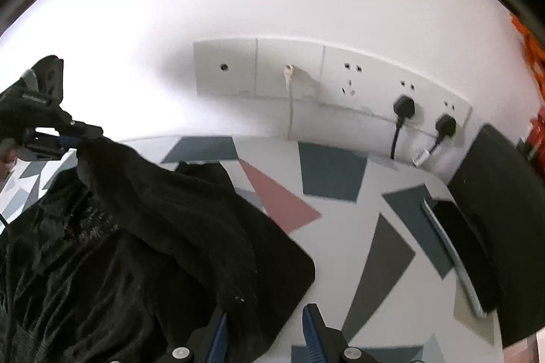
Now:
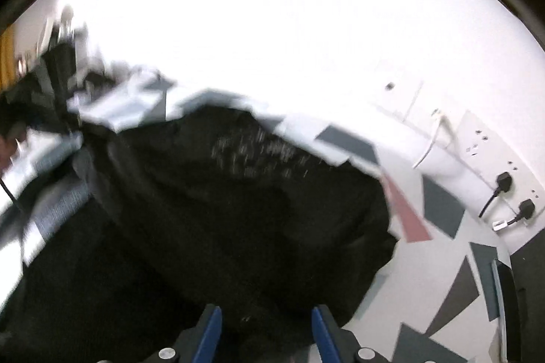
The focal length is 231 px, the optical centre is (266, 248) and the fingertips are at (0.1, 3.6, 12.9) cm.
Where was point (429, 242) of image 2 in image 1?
[319, 219]
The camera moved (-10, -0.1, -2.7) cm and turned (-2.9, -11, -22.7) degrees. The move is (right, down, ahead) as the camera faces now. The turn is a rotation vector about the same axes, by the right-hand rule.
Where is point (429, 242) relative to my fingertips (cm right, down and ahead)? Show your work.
In image 1: (319, 219)
Lens distortion: too large to triangulate
Depth ≈ 23.1 cm
Right of the camera ≈ 20.1 cm
Down from the camera ≈ -0.8 cm
Offset = (right, down, depth) − fingertips = (20.1, -0.8, 23.1) − (0.1, 3.6, 12.9) = (20.0, -4.4, 10.2) cm
Between the fingers? no
